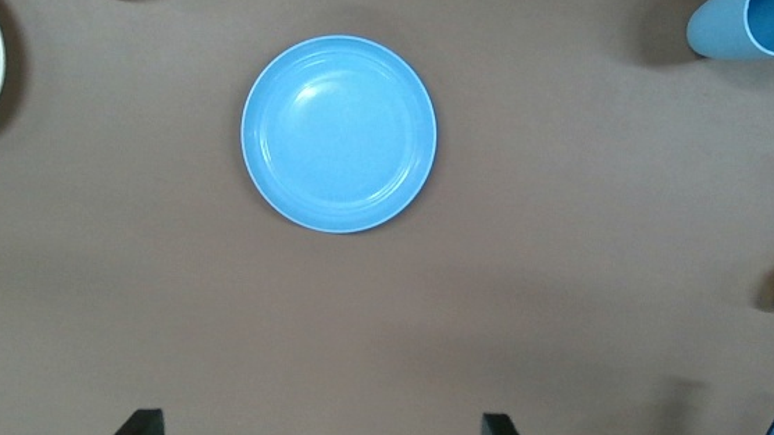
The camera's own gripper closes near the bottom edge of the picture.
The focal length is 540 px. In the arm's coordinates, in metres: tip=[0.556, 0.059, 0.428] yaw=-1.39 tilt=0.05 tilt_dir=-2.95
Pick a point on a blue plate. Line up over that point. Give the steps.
Blue plate: at (339, 127)
Where the gripper would land: (349, 220)
Gap right in the picture ≈ -0.008 m
Gap up in the picture ≈ 0.098 m
Picture right, in the arm's axes = (cos(yaw), sin(yaw)) = (cos(-1.39), sin(-1.39)) = (0.180, -0.984)
Picture up, in the arm's axes = (-sin(yaw), cos(yaw)) = (0.984, 0.180)
Move = gap right × picture right + gap up × picture up = -0.008 × (0.180, -0.984) + 0.098 × (0.984, 0.180) = (0.095, 0.026) m
New position = tip + move = (0.556, 0.059) + (0.095, 0.026) = (0.651, 0.085) m
Length of the move = √(0.095² + 0.026²) = 0.098 m
Already lined up (within 0.02 m)? 0.098 ≥ 0.02, so no
